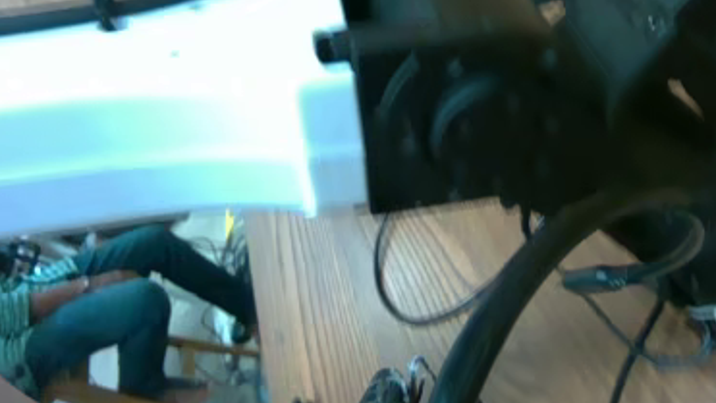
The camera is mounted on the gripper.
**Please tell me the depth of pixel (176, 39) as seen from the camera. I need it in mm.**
Somewhere near 170 millimeters.

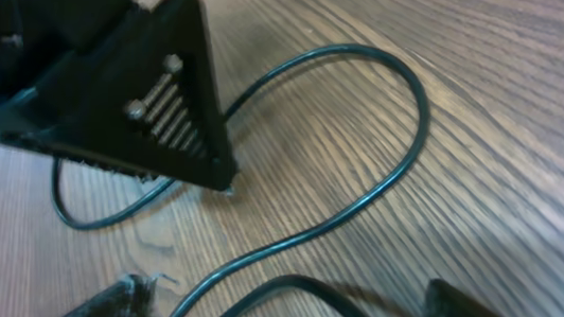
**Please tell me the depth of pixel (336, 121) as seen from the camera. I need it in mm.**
Somewhere near 175 millimeters.

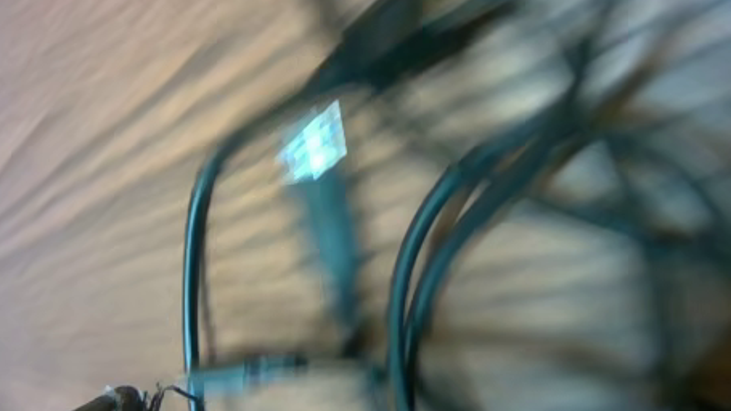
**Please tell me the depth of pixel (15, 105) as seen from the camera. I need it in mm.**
Somewhere near 238 millimeters.

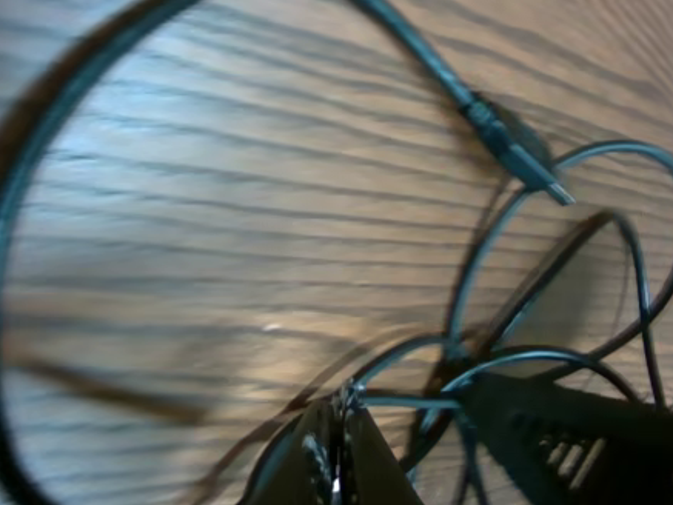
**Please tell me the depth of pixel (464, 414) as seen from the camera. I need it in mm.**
Somewhere near 176 millimeters.

